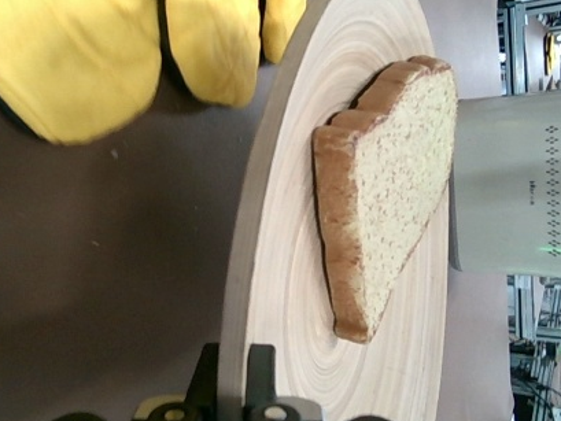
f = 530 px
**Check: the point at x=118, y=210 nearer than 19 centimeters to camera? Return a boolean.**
False

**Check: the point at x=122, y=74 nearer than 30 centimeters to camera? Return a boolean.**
True

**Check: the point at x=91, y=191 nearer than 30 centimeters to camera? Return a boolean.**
True

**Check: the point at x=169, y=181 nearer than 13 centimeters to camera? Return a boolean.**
False

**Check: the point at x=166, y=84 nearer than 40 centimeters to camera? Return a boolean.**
True

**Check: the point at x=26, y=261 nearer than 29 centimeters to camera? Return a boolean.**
True

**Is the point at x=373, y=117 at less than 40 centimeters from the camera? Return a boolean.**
True

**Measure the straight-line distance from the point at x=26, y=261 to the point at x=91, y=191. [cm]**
Approx. 4.1 centimeters

